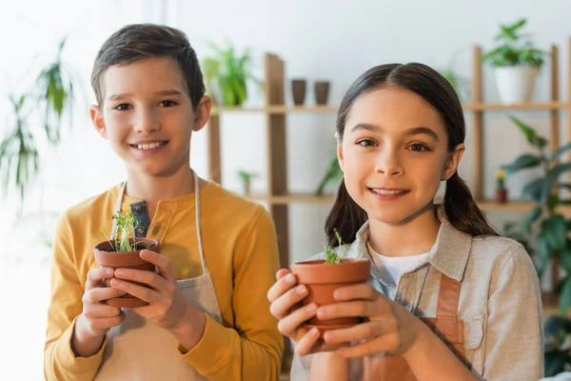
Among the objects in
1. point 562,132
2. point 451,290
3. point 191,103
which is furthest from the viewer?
point 562,132

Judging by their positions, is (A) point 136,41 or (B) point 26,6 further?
(B) point 26,6

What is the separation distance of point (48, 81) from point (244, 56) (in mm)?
1505

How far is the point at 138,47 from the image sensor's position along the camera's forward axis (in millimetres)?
1719

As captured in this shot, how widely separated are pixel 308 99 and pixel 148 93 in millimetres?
3191

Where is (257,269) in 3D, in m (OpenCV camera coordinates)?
(-0.06, 0.18, 1.72)

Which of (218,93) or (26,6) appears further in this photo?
(218,93)

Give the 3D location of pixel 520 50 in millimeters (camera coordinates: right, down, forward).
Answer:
(1271, -760, 4117)

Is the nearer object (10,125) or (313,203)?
(10,125)

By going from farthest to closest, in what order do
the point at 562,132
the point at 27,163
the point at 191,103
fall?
the point at 562,132 → the point at 27,163 → the point at 191,103

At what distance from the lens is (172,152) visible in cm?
170

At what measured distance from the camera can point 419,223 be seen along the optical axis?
157 cm

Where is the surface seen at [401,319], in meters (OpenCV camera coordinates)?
(0.20, 0.22, 1.30)

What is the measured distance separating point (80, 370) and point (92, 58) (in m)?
2.53

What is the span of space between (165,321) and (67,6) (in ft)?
8.53

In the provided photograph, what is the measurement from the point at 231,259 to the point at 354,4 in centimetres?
327

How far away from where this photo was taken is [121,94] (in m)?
1.69

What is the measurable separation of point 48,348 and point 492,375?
97 cm

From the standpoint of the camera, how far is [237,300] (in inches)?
67.8

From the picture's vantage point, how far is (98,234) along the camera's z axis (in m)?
1.77

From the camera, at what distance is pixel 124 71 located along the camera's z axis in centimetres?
170

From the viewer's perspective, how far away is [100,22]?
13.1 feet

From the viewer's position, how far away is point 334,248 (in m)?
1.71
